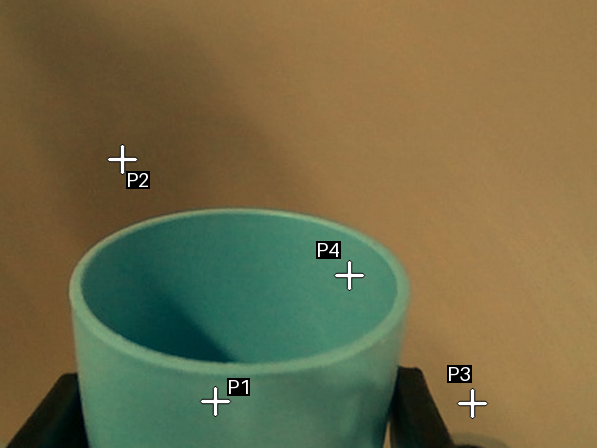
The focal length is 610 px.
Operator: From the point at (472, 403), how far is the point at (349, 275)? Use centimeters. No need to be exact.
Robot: about 19 centimeters
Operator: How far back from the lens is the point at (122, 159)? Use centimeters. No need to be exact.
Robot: about 33 centimeters
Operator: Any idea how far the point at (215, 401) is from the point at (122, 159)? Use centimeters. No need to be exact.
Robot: about 24 centimeters
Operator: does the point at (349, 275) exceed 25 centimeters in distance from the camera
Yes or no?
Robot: no
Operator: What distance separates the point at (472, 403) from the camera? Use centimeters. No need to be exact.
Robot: about 32 centimeters
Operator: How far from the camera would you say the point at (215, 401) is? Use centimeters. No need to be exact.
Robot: about 11 centimeters
